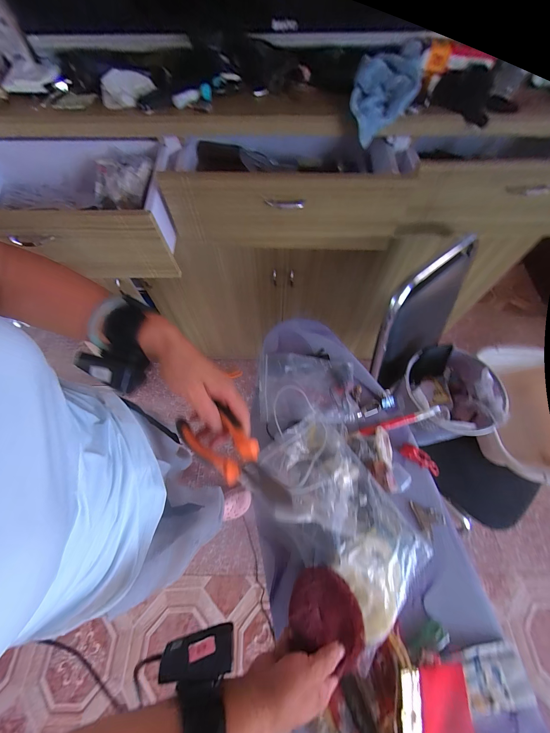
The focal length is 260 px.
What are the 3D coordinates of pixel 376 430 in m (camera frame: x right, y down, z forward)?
(0.176, 0.111, 0.448)

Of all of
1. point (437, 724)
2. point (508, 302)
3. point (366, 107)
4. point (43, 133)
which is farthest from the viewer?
point (508, 302)

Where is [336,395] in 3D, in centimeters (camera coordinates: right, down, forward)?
(11.3, 5.3, 47.6)

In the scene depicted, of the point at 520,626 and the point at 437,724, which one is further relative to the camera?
the point at 520,626

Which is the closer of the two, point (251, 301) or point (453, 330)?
point (251, 301)

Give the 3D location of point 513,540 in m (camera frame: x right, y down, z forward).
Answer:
(0.890, 0.651, 0.966)

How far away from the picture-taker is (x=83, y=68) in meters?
0.509

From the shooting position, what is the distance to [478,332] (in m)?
1.408

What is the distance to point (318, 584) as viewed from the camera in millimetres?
310

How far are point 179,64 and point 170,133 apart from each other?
154 mm

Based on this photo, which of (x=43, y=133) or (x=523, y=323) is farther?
(x=523, y=323)

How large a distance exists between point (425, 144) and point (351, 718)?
0.944 metres

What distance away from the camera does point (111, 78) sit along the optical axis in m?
0.502

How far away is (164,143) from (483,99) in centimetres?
66.0

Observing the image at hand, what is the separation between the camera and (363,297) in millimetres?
977

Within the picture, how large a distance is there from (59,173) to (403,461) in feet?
3.161

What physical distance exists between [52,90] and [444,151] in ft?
2.670

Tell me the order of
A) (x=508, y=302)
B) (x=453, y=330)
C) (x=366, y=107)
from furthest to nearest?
1. (x=508, y=302)
2. (x=453, y=330)
3. (x=366, y=107)

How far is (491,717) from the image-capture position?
310 mm

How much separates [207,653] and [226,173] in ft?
2.151

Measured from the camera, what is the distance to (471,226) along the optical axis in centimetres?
60.3

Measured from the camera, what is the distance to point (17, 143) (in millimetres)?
564

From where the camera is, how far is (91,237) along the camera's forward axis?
0.495m
